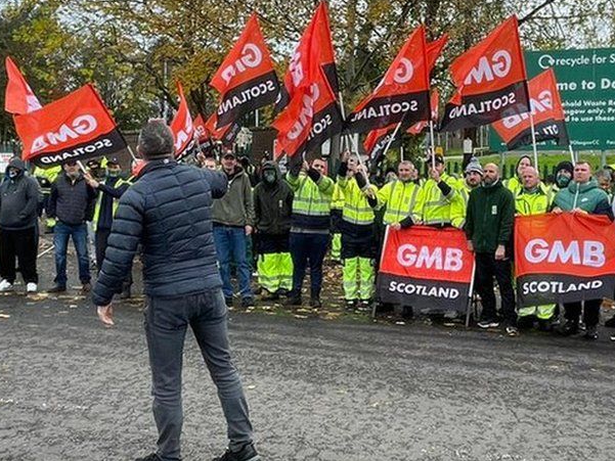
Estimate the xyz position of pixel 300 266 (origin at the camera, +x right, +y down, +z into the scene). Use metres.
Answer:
(-0.10, 0.47, 10.81)

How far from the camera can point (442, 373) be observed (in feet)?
23.6

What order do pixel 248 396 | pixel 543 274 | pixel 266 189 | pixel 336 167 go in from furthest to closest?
pixel 336 167 → pixel 266 189 → pixel 543 274 → pixel 248 396

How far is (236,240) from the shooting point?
35.9 ft

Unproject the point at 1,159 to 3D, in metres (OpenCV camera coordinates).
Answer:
(-10.94, -2.52, 28.56)

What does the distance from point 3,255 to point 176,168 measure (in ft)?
24.3

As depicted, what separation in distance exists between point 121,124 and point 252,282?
3861 centimetres

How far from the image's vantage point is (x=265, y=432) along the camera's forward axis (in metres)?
5.47

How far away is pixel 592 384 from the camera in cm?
700

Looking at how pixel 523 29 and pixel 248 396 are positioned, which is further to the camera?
pixel 523 29

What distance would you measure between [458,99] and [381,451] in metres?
5.99

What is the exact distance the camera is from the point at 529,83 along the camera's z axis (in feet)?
41.0

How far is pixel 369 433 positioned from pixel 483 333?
3960 mm

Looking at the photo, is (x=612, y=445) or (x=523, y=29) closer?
(x=612, y=445)

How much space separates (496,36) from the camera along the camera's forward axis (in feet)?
32.2

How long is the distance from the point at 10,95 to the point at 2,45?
40.8 meters

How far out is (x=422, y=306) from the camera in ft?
31.5

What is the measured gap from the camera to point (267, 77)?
1081cm

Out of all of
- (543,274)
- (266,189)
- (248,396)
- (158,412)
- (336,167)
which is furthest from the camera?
(336,167)

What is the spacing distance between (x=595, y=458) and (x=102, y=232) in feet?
25.3

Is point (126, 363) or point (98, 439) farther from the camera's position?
point (126, 363)

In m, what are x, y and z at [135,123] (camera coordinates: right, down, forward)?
(-10.69, -6.68, 50.06)

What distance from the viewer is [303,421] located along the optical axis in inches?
225
